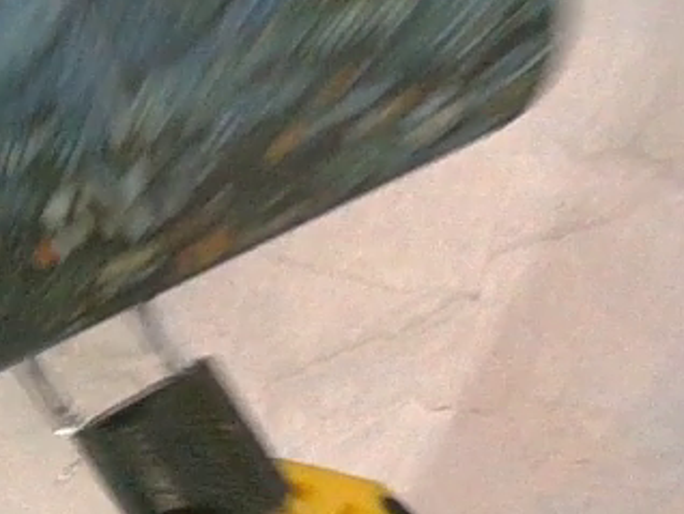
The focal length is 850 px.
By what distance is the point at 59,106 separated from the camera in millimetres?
93

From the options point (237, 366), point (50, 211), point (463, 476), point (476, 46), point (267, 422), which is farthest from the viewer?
point (463, 476)

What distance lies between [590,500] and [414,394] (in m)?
0.208

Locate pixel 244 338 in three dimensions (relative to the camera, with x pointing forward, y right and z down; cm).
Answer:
(26.5, -3.1, 2.6)

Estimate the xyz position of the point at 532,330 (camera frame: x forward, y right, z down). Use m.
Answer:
(0.359, 0.078, 0.031)

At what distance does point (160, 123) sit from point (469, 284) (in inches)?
9.09

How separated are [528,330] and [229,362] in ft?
0.473

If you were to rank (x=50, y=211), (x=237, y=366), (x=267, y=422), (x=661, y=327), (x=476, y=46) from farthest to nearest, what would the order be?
(x=661, y=327)
(x=267, y=422)
(x=237, y=366)
(x=476, y=46)
(x=50, y=211)

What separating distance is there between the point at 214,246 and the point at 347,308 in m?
0.176

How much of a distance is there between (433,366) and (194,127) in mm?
243

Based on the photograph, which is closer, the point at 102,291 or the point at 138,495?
the point at 102,291

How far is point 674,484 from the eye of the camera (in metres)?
0.551

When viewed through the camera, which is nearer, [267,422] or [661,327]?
[267,422]

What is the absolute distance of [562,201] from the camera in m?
0.326

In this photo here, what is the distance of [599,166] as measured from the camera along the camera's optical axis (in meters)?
0.327

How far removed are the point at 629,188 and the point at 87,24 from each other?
290mm

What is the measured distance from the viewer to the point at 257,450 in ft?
0.457

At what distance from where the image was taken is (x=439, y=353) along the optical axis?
1.086 ft

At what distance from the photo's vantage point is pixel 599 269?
36.4cm

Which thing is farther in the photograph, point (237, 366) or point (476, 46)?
point (237, 366)

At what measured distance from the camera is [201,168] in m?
0.105

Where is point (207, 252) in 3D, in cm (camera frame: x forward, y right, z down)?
(11.2, -1.8, -0.1)

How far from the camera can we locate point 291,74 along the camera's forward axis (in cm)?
10.6
